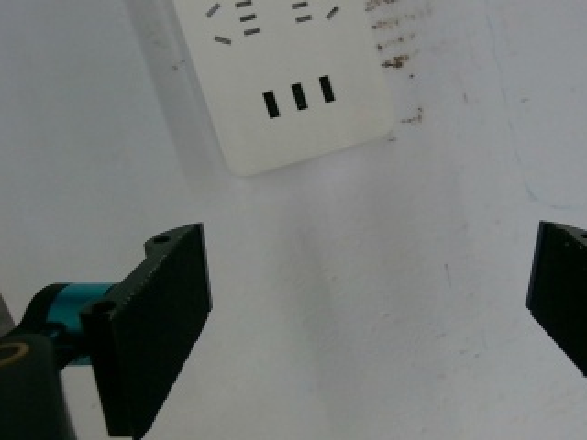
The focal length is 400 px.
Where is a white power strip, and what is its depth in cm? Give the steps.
Position in the image: (292, 83)
Edge pixels: (202, 90), (373, 41)
Apparent span = sqrt((373 - 202)^2 + (90 - 41)^2) = 178 px
Real span: about 8.4 cm
Distance from the camera = focal length * real span / apparent span = 400 * 8.4 / 178 = 18.9 cm
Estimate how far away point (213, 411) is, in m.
0.225
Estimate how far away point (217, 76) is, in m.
0.182
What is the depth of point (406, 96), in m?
0.226
